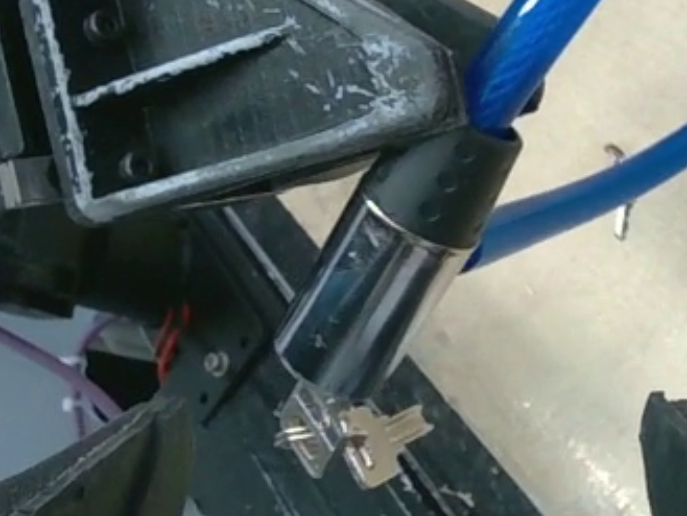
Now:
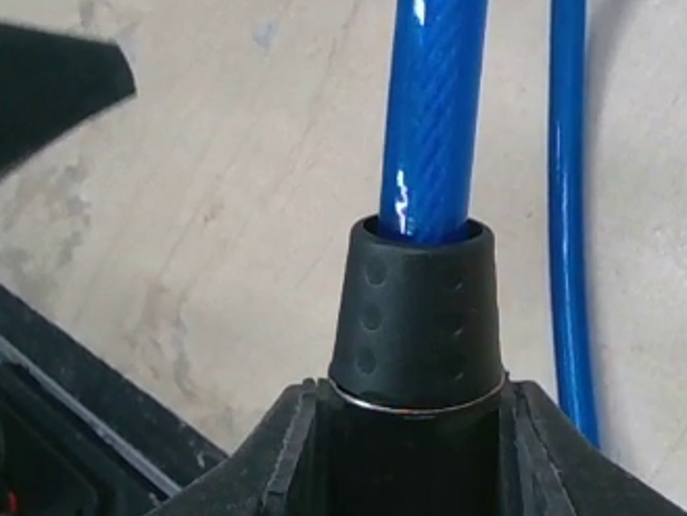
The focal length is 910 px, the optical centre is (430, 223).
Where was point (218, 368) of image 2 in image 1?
hidden
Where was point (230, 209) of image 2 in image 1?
hidden
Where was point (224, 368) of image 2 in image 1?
hidden
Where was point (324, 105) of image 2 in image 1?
hidden
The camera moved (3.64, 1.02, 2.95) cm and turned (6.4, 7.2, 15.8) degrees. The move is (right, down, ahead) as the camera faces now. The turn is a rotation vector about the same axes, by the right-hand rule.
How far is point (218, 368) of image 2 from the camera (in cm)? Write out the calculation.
Match in image 1: hidden, so can't triangulate
Depth by eye ~ 40.7 cm
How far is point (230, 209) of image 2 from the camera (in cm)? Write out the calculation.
Match in image 1: hidden, so can't triangulate
Depth by eye ~ 42.0 cm
